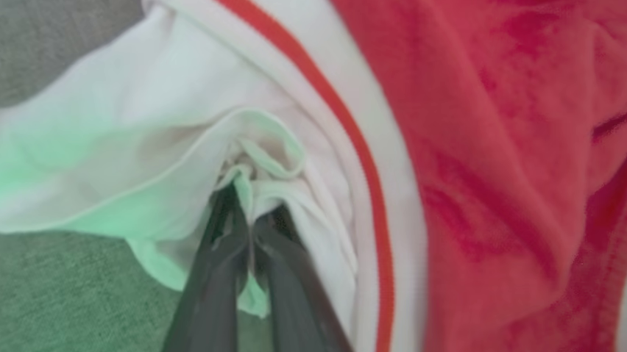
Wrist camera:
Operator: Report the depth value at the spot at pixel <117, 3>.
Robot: Approximately 9.6 centimetres.
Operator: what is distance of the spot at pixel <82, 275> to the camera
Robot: I'd say 9.6 centimetres.
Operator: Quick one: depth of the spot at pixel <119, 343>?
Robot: I'd estimate 10.1 centimetres.
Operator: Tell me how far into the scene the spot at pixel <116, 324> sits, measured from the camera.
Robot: Depth: 10.0 centimetres.
